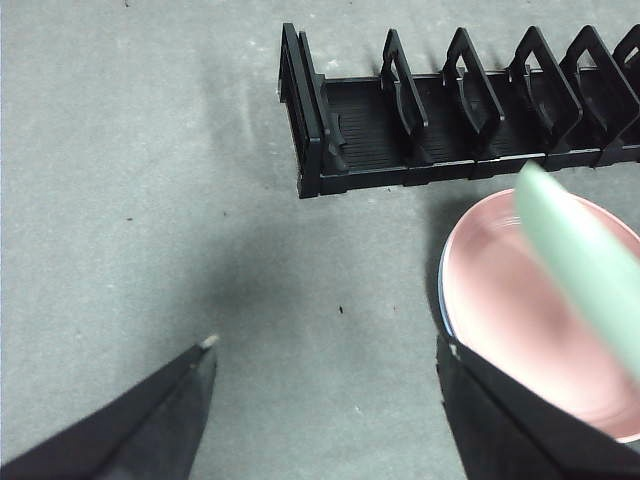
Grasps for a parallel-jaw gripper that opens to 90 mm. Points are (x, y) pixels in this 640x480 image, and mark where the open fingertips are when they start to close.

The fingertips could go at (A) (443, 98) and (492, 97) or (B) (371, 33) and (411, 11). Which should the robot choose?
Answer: A

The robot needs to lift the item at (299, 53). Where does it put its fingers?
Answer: [[262, 94], [345, 101]]

